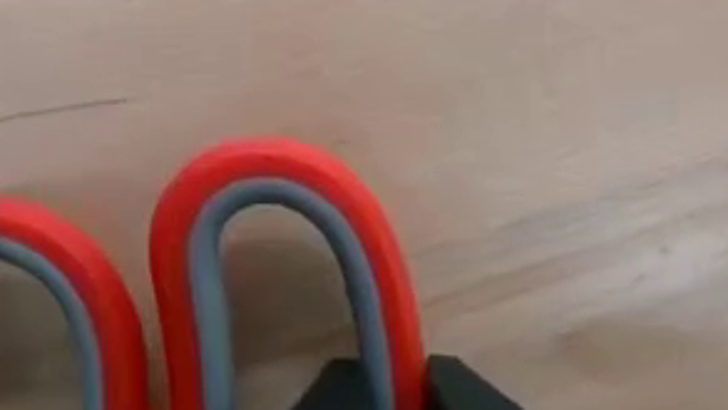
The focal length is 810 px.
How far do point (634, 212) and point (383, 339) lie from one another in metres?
0.038

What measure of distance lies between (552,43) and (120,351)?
0.223 feet

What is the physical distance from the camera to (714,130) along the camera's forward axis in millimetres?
109

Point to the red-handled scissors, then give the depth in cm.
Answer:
(135, 391), 9.7 cm

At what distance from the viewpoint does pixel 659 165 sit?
0.355ft

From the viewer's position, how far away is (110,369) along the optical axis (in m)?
0.095

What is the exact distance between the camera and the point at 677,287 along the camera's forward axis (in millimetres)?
108

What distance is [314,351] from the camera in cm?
10.5

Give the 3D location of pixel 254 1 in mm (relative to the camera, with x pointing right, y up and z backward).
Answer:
(-15, 27, -107)

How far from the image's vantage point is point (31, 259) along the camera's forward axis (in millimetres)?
94

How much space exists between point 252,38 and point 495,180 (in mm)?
37

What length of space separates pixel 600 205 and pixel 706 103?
0.019 metres

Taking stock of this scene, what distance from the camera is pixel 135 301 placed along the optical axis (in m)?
0.104

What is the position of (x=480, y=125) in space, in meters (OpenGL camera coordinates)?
(0.015, 0.010, -0.107)

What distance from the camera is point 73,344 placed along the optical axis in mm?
103
